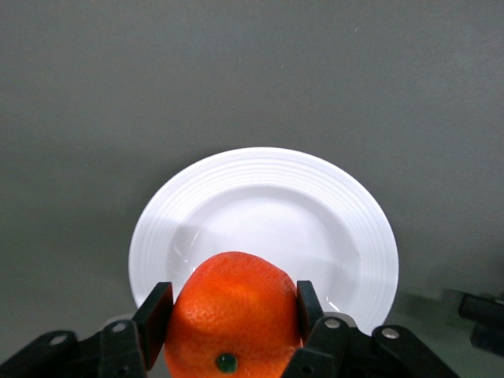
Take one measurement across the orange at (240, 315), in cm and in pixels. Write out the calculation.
Real span ≈ 5.5 cm
Edges: (172, 315), (297, 315)
Span in the image = 297 - 172 = 125 px
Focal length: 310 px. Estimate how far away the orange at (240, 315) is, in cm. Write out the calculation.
Depth = focal length * real span / span in the image = 310 * 5.5 / 125 = 13.6 cm
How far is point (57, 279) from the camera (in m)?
0.296
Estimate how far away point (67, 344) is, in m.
0.103
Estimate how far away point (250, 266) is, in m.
0.148
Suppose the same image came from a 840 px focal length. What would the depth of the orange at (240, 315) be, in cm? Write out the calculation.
Depth = focal length * real span / span in the image = 840 * 5.5 / 125 = 37.0 cm
